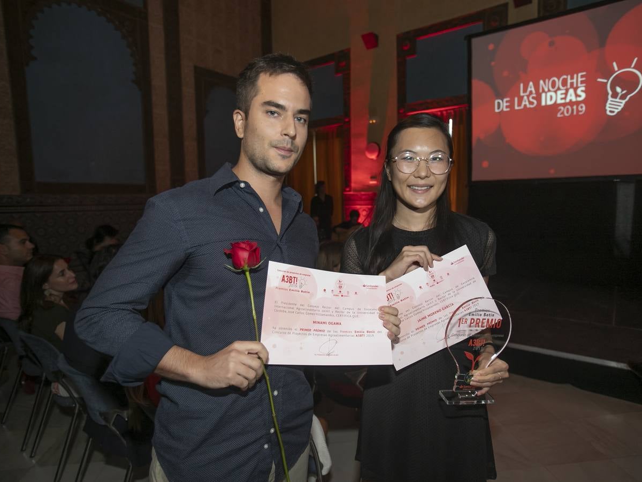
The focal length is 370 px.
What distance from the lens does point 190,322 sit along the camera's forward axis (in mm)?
1004

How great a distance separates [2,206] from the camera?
5537mm

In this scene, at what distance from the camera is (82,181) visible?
6276 millimetres

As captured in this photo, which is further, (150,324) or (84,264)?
(84,264)

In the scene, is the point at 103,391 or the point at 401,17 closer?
the point at 103,391

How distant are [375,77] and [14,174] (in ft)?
21.4

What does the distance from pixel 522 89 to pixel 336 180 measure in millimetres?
4831

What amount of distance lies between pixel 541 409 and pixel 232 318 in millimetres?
2784

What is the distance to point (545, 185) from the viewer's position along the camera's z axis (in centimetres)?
555

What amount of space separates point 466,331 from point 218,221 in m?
0.76

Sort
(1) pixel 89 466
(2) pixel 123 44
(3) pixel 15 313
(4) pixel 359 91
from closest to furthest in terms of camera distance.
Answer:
(1) pixel 89 466
(3) pixel 15 313
(2) pixel 123 44
(4) pixel 359 91

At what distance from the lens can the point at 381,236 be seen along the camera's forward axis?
51.9 inches

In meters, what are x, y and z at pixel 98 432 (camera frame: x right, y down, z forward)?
(-1.10, 0.95, 1.89)

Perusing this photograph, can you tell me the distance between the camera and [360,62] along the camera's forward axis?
7994mm

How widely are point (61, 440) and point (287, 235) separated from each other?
2.67 metres

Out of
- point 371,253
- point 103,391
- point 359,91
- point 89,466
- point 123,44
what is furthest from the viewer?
point 359,91

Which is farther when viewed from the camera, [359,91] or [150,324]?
[359,91]

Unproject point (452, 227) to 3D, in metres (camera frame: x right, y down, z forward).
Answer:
(0.47, -0.05, 1.30)

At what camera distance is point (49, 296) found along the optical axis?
2712mm

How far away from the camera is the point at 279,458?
109 centimetres

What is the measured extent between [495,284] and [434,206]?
16.1 feet

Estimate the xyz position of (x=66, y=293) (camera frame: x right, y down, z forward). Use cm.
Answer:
(-235, 49, 353)

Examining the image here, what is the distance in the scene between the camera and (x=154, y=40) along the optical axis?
698 cm
